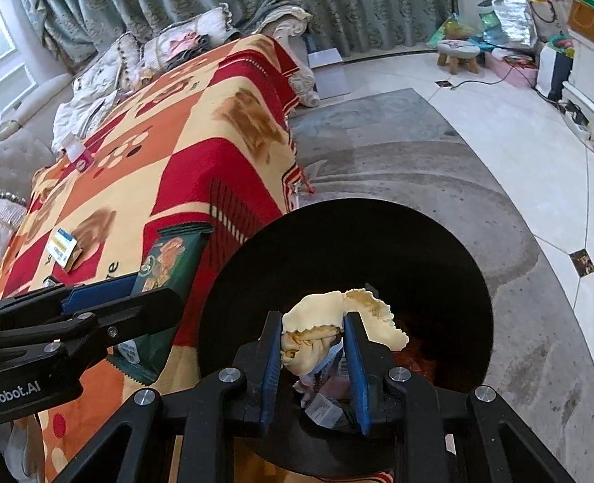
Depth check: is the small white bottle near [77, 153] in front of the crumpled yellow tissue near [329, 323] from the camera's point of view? nope
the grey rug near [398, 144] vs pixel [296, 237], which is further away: the grey rug near [398, 144]
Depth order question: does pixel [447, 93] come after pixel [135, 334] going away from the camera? yep
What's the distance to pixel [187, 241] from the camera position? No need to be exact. 143 millimetres
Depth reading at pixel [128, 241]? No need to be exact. 268 millimetres
